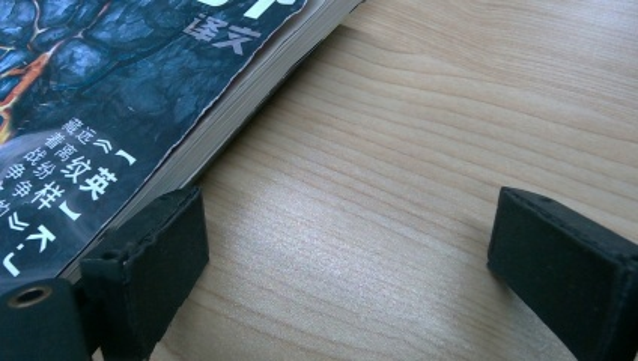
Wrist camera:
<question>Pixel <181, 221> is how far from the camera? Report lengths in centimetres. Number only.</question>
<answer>7.2</answer>
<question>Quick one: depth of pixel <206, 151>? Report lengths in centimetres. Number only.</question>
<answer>9.3</answer>
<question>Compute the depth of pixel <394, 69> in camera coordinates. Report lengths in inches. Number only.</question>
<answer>5.4</answer>
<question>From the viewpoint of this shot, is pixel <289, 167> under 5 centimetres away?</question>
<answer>no</answer>
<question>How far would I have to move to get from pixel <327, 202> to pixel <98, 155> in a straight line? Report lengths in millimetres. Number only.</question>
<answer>66</answer>
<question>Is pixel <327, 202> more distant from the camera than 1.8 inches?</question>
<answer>yes</answer>
